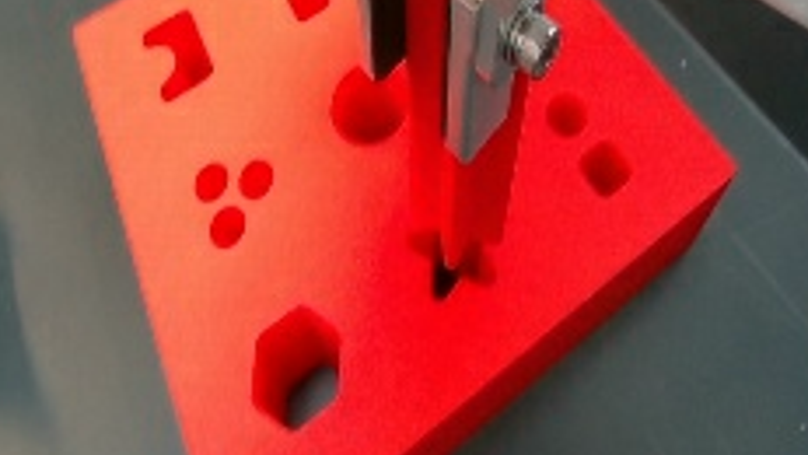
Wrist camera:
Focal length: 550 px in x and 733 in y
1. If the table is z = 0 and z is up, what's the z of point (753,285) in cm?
0.0
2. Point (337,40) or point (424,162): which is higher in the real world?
point (424,162)
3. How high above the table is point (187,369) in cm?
5.0
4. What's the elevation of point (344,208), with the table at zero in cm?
5.0
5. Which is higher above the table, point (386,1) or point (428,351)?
point (386,1)
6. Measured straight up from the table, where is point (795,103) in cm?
1.6
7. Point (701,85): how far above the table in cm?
0.0
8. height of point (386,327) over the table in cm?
4.9
